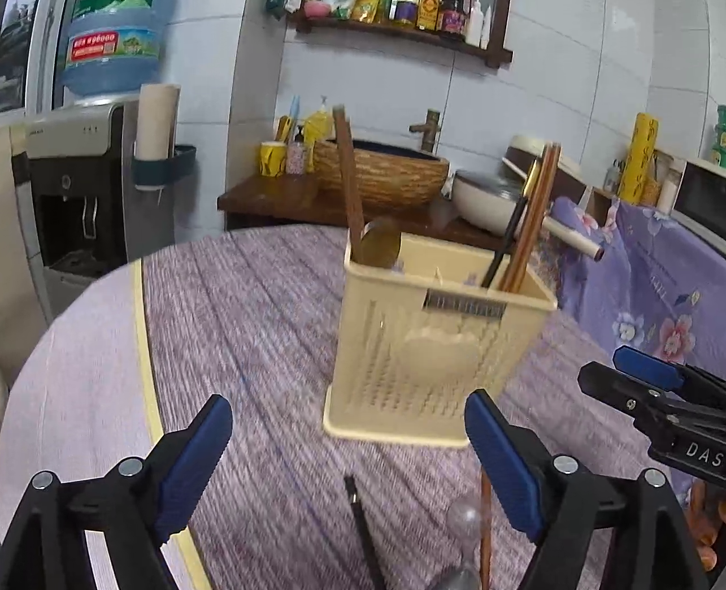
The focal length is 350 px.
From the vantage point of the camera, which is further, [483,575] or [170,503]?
[483,575]

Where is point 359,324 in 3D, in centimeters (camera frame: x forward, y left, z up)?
(20.9, 0.2, -1.8)

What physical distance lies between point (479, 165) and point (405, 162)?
0.528 meters

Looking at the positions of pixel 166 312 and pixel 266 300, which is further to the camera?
pixel 266 300

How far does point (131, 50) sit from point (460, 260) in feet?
2.611

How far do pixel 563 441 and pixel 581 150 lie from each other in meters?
1.253

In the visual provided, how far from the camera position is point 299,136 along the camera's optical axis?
1010mm

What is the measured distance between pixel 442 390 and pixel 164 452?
201 millimetres

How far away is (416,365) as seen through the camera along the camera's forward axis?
0.224 metres

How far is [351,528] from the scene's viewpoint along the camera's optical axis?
19.8 centimetres

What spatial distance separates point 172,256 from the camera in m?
0.467

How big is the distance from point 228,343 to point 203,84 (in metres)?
0.728

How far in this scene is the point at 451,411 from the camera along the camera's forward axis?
254 millimetres

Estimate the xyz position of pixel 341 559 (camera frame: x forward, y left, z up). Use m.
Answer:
(0.177, 0.012, -0.171)

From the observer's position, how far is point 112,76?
1.628 feet

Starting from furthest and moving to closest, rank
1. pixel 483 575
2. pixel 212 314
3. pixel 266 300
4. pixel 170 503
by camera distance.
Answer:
pixel 266 300 → pixel 212 314 → pixel 483 575 → pixel 170 503

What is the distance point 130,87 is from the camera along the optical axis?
559 mm

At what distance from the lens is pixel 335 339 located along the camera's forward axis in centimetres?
37.8

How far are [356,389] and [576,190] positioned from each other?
1075 millimetres

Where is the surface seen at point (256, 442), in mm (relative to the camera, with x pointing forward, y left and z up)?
(246, 83, -116)

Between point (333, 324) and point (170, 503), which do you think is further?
point (333, 324)

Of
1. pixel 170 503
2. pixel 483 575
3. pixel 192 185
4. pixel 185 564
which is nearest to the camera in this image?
pixel 170 503

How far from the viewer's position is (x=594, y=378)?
0.495 ft
